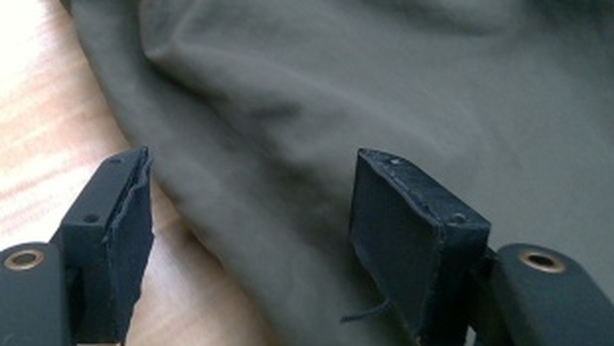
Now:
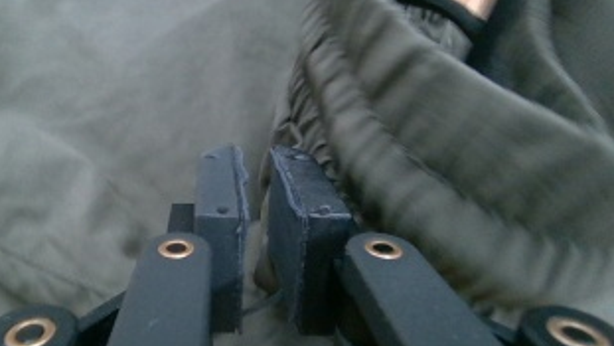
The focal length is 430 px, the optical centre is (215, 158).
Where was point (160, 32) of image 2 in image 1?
[325, 43]
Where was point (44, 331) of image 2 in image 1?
on the gripper
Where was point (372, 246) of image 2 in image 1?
on the gripper
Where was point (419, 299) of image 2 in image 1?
on the gripper
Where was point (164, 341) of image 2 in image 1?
on the gripper
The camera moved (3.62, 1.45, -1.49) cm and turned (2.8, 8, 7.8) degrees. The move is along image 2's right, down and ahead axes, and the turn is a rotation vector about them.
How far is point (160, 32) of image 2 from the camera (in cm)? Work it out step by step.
Match in image 1: (325, 43)
Lens distortion: small
Without the rotation = (325, 43) rotated by (-2.8, -8, -7.8) degrees = (248, 58)
Parallax in x = 248 - 160 = 88 px
Pixels from centre = 248 - 215 = 33 px
Depth = (focal length × move right - pixels from centre × move ahead) / parallax = (430 × 3.62 - 33 × (-1.49)) / 88 = (1556.6 - (-49.17)) / 88 = 1605.77 / 88 = 18.2 cm
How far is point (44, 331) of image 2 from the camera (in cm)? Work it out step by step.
Match in image 1: it moves with the camera, so can't triangulate
Depth ≈ 5.9 cm
